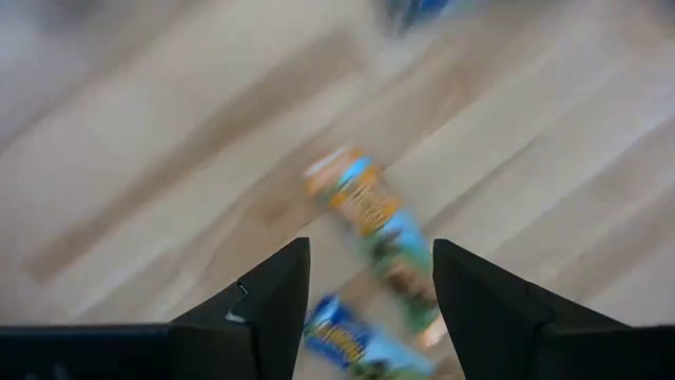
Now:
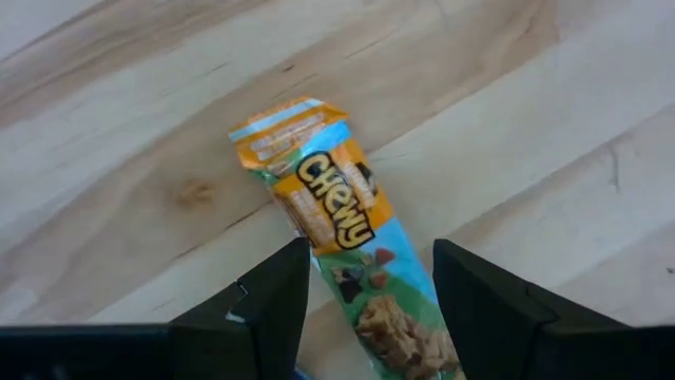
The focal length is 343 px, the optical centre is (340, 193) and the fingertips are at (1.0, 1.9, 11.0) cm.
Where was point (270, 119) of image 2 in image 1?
[324, 162]
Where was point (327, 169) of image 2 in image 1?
[358, 187]
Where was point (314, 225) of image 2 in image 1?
[353, 221]
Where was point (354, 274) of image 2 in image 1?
[378, 246]
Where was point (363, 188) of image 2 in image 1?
[379, 195]
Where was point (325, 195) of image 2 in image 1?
[357, 202]
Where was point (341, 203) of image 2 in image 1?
[367, 205]
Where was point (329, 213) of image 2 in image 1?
[361, 212]
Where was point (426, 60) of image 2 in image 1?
[405, 116]
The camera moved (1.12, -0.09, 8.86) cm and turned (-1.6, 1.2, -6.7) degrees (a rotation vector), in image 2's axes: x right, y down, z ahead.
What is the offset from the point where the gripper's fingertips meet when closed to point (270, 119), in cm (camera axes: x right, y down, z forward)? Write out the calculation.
In image 1: (324, 162)
Lens distortion: small
With the camera's turn undone = (324, 162) rotated by (1.6, -1.2, 6.7) degrees = (321, 150)
Parallax in x = 321 - 270 = 51 px
Pixels from centre = 321 - 340 = -19 px
Depth = (focal length * move right - pixels from centre * move ahead) / parallax = (343 * 1.12 - (-19) * 8.86) / 51 = (384.16 - (-168.34)) / 51 = 552.5 / 51 = 10.8 cm
Right of the camera = (x - centre x) * depth / focal length = (270 - 340) * 10.8 / 343 = -2.2 cm
Down from the camera = (y - centre y) * depth / focal length = (119 - 193) * 10.8 / 343 = -2.3 cm
From the fingertips = (right, down, depth) - fingertips = (-2.2, -2.3, 10.8) - (1.0, 1.9, 11.0) = (-3.2, -4.2, -0.2) cm
Between the fingers? no
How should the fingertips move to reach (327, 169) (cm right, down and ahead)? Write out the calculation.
In image 1: (358, 187)
Lens distortion: small
With the camera's turn undone = (358, 187) rotated by (1.6, -1.2, 6.7) degrees = (352, 179)
Parallax in x = 352 - 327 = 25 px
Pixels from centre = 352 - 340 = 12 px
Depth = (focal length * move right - pixels from centre * move ahead) / parallax = (343 * 1.12 - 12 * 8.86) / 25 = (384.16 - 106.32) / 25 = 277.84 / 25 = 11.1 cm
Right of the camera = (x - centre x) * depth / focal length = (327 - 340) * 11.1 / 343 = -0.4 cm
Down from the camera = (y - centre y) * depth / focal length = (169 - 193) * 11.1 / 343 = -0.8 cm
From the fingertips = (right, down, depth) - fingertips = (-0.4, -0.8, 11.1) - (1.0, 1.9, 11.0) = (-1.4, -2.7, 0.1) cm
Between the fingers? no
